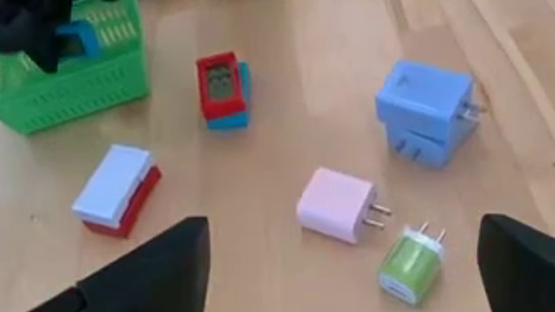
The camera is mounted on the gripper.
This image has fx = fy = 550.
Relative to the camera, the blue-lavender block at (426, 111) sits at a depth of 14.4 inches.
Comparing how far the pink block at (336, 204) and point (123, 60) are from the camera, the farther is point (123, 60).
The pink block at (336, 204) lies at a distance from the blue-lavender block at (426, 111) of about 3.4 inches.
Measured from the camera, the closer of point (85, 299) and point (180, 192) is point (85, 299).
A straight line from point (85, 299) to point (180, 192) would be 14.4 inches long.
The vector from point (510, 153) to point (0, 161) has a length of 16.7 inches.
